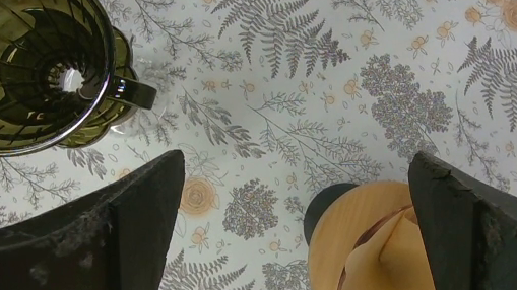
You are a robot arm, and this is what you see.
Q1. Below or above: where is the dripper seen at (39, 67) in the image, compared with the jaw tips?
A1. above

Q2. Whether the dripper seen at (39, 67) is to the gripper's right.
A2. no

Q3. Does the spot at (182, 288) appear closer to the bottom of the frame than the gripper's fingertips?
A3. yes

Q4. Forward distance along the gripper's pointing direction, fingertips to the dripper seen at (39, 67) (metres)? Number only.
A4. 0.115

